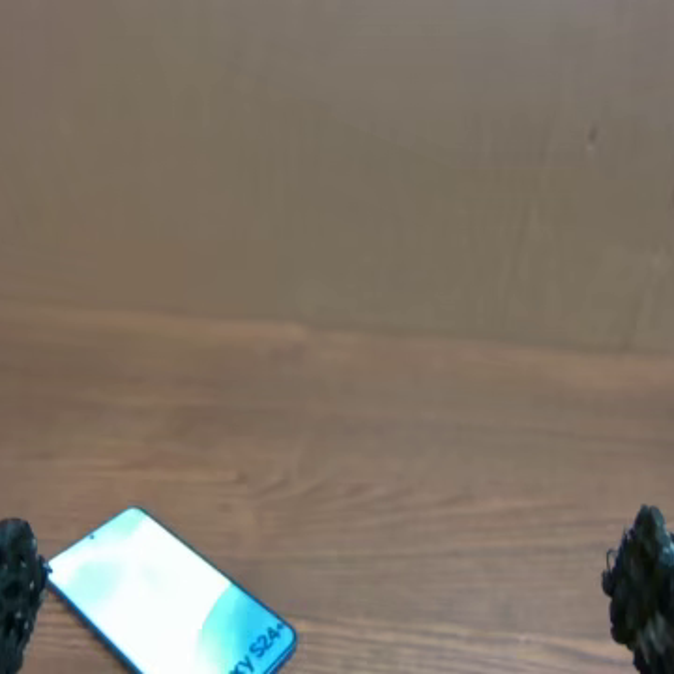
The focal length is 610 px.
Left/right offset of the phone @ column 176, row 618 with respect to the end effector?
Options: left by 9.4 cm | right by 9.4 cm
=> left by 9.4 cm
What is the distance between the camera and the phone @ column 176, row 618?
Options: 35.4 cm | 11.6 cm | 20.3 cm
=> 35.4 cm
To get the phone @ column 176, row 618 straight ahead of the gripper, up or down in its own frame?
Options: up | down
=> down
